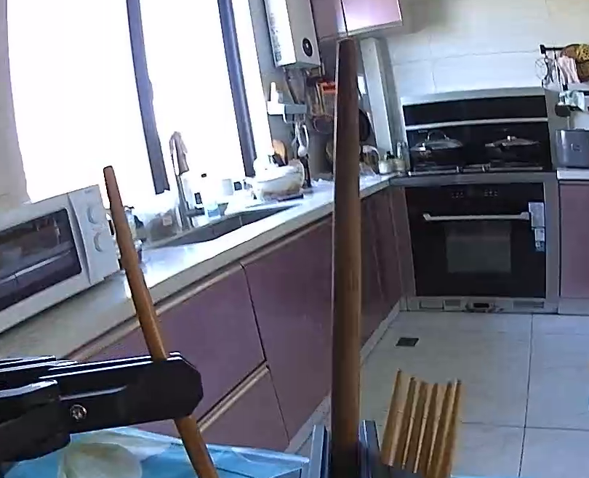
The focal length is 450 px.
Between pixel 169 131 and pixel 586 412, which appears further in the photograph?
pixel 169 131

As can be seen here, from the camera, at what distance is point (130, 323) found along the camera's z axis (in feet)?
2.945

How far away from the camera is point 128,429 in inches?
20.57

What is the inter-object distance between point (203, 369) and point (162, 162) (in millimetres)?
1167

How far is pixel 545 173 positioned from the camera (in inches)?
79.60

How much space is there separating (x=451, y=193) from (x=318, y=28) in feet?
4.581

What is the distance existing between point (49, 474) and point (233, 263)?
839 mm

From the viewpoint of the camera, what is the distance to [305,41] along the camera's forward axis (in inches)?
102.09

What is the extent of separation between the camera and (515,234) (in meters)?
2.176

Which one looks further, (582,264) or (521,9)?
(521,9)

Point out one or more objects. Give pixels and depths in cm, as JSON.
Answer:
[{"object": "oven", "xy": [477, 232], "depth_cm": 228.2}]

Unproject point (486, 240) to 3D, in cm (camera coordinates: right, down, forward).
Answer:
(103.4, -1.8, 226.8)

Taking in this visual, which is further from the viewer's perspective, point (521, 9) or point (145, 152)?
point (521, 9)

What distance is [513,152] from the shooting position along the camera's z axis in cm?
224.6

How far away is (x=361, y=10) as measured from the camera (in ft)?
8.364

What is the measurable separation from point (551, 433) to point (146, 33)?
2403mm

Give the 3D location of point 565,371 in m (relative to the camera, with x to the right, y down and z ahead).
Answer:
(1.184, 0.538, 1.628)

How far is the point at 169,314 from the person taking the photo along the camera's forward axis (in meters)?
1.000
